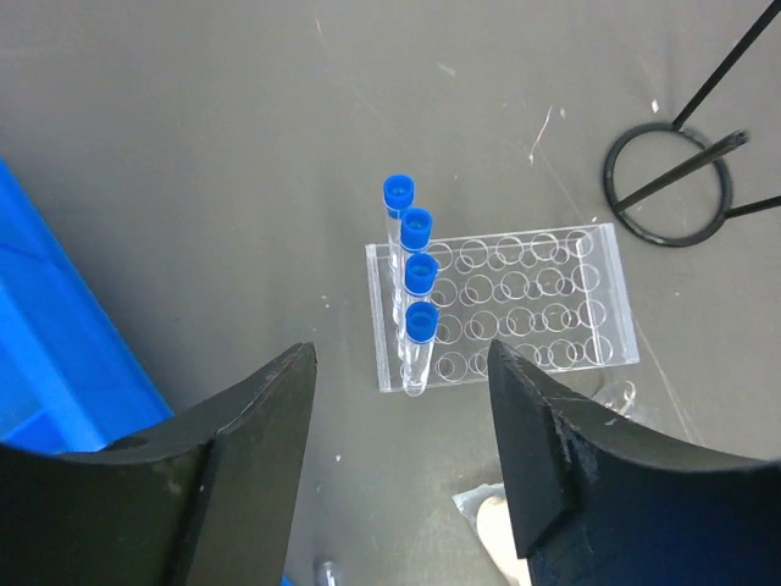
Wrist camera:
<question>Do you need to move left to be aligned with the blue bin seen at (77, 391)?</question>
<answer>Yes</answer>
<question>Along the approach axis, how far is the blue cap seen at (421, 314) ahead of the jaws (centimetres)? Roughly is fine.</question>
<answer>4 cm</answer>
